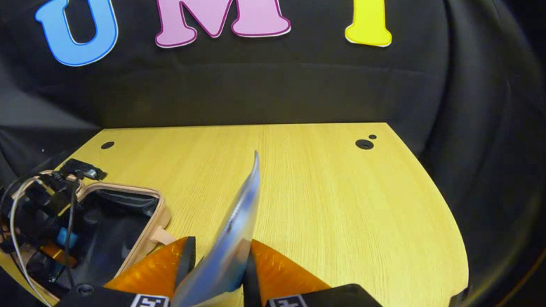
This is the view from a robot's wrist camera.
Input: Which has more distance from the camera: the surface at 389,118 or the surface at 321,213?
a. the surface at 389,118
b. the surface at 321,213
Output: a. the surface at 389,118
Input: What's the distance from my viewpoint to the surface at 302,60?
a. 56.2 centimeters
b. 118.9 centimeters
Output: a. 56.2 centimeters
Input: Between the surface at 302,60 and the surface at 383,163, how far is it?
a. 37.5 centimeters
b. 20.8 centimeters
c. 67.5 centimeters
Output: a. 37.5 centimeters
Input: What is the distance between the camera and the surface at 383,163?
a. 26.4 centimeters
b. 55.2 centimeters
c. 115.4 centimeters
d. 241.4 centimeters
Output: b. 55.2 centimeters
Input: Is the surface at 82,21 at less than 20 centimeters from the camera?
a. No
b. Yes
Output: a. No
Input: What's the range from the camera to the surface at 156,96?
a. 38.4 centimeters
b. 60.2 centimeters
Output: b. 60.2 centimeters
